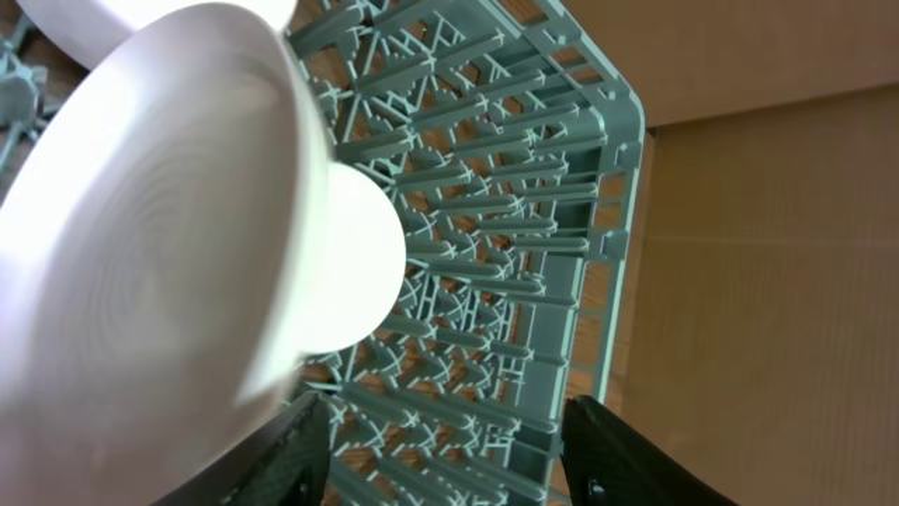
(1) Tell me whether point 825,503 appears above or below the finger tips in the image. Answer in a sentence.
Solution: Point 825,503 appears below the finger tips in the image.
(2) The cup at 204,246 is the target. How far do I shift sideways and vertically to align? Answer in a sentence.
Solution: Shift it 71 millimetres to the left and 17 millimetres up.
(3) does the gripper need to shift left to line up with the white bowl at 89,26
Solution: Yes
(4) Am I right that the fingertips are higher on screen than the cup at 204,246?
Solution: No.
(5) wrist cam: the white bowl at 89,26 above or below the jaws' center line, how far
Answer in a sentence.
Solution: The white bowl at 89,26 is 78 millimetres up.
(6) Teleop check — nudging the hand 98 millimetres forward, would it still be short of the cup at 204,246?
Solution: No
